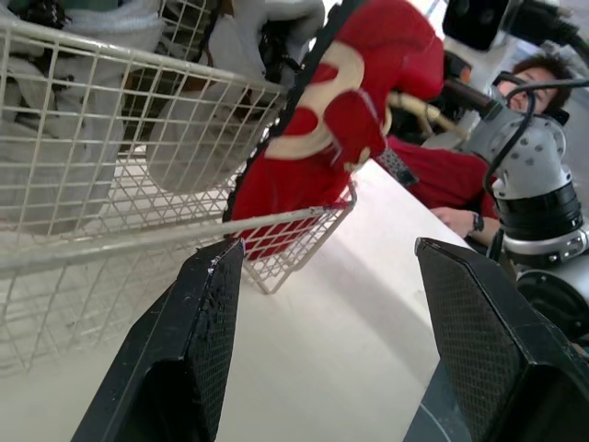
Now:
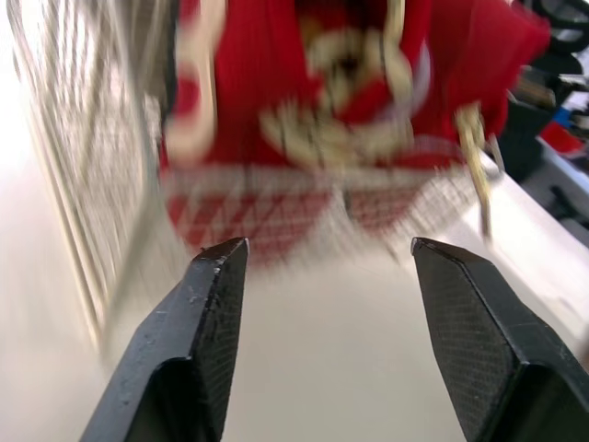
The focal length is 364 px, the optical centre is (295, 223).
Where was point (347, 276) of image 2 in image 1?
hidden
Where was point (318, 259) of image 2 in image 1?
hidden
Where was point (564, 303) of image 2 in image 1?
hidden
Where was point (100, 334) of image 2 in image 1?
out of view
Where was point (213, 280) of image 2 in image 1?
on the gripper
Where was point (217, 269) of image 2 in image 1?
on the gripper
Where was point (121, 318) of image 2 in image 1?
out of view
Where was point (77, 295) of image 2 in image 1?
out of view
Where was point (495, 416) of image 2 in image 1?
on the gripper
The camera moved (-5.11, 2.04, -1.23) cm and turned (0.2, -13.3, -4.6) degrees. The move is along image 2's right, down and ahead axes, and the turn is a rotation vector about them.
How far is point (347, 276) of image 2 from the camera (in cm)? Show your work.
Same point in image 1: hidden, so can't triangulate
Depth by eye: about 26.4 cm
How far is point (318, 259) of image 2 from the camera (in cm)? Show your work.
Same point in image 1: hidden, so can't triangulate
Depth by eye: about 26.4 cm
